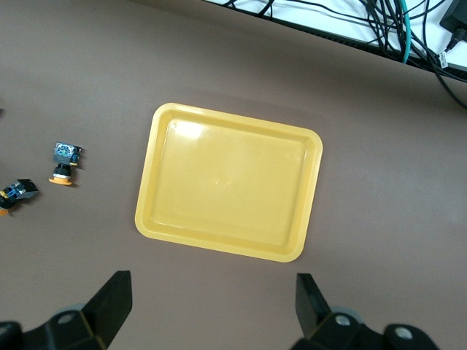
Is the yellow tray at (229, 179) within 2 cm of the gripper's line of approach? Yes or no?
=> Yes
I want to know how far the yellow tray is from the camera. Answer in centimetres. No need to be exact. Just the number.
=> 57
